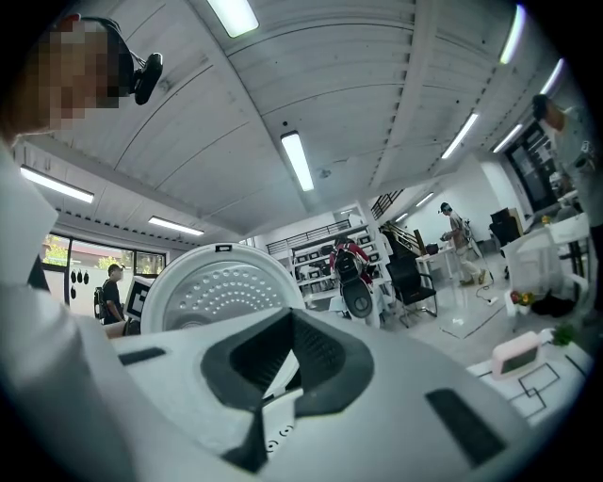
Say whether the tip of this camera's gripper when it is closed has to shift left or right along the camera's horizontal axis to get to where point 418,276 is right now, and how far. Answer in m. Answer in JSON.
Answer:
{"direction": "right", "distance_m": 1.975}

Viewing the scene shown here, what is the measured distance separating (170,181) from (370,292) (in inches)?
125.84

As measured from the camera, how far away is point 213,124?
117.4 cm

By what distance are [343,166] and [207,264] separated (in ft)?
9.375

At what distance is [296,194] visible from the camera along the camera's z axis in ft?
8.985

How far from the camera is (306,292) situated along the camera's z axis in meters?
3.590

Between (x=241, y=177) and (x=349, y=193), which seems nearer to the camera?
(x=241, y=177)

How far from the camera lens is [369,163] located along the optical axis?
2.453 metres

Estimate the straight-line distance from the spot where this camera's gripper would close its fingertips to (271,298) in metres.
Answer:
0.175

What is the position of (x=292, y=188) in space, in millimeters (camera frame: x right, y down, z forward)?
(-17, -996, 2646)

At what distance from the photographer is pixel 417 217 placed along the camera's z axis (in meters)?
4.217

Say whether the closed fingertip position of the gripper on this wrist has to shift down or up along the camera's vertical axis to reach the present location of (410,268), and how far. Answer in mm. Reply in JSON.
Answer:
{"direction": "down", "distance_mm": 413}

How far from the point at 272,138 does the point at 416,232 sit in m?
5.668

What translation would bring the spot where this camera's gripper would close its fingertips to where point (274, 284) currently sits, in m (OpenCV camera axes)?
(-0.030, 0.035, 0.166)

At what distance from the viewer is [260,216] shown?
136.37 inches

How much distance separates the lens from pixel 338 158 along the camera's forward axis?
2.203 m

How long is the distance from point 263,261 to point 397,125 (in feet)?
9.008

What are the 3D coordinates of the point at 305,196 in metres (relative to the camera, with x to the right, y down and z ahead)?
(0.279, -1.005, 3.145)

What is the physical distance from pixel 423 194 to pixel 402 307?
3865mm

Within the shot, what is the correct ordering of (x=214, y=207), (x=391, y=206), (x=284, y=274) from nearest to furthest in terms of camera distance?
1. (x=284, y=274)
2. (x=214, y=207)
3. (x=391, y=206)

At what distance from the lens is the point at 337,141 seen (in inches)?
72.78

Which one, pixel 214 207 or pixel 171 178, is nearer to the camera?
pixel 171 178

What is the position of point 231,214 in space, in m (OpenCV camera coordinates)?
(-1.399, -0.594, 3.041)

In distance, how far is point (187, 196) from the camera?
2086 millimetres

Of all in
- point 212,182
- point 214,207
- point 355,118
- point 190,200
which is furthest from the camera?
point 214,207

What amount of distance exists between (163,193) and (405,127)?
394.6 centimetres

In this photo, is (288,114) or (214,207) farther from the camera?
(214,207)
